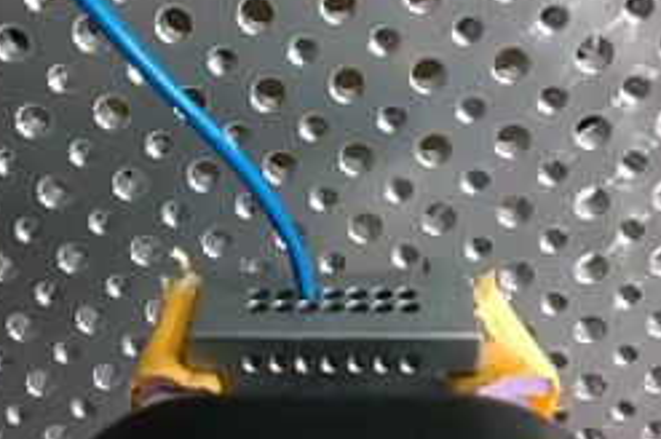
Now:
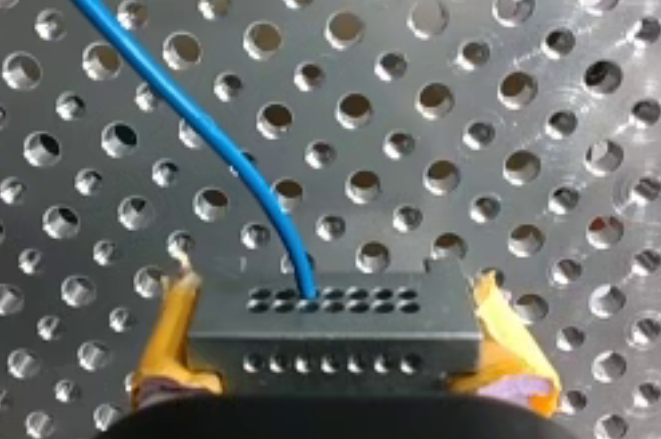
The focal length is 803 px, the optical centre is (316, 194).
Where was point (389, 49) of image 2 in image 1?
out of view
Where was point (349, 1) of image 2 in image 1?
out of view
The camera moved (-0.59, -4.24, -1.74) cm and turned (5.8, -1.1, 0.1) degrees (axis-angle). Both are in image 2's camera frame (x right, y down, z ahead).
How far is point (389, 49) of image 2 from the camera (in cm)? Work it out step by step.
Match in image 1: out of view, so can't triangulate
Estimated depth: about 19.5 cm
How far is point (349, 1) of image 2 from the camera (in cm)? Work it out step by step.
Match in image 1: out of view, so can't triangulate
Estimated depth: about 19.2 cm
